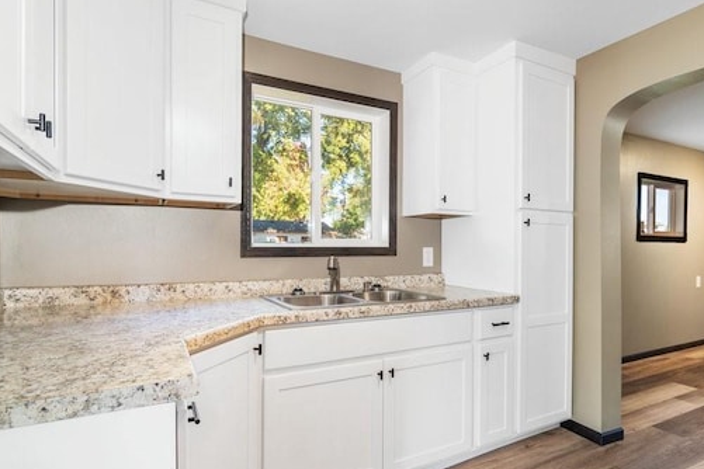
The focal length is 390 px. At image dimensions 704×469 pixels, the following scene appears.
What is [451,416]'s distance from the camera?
6.55 ft

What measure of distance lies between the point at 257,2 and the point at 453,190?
57.2 inches

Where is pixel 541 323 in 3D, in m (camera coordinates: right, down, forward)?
(1.13, 0.53, 2.29)

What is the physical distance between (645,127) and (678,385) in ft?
7.69

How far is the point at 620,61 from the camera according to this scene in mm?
2235

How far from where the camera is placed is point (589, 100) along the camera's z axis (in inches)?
94.3

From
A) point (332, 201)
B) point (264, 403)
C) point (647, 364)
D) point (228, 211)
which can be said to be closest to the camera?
point (264, 403)

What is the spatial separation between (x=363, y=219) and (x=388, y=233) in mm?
200

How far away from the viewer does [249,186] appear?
2168mm

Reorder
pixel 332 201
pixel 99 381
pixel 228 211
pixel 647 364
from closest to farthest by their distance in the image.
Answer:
pixel 99 381 → pixel 228 211 → pixel 332 201 → pixel 647 364

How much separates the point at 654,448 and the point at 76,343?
2948 mm

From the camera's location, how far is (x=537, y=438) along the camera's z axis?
2327 mm

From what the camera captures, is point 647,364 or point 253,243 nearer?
point 253,243

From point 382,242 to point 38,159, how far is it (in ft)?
6.16

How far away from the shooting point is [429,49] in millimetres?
2343

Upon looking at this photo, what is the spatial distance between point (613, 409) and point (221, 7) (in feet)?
10.1

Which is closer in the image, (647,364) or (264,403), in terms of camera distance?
(264,403)

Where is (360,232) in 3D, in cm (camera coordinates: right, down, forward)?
(6, -1, 263)

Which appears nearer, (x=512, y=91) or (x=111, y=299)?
(x=111, y=299)

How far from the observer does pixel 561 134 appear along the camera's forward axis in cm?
239

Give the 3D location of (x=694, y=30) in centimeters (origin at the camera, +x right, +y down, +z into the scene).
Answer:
(170, -101, 191)

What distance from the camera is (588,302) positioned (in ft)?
7.72

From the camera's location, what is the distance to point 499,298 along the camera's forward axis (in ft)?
7.02
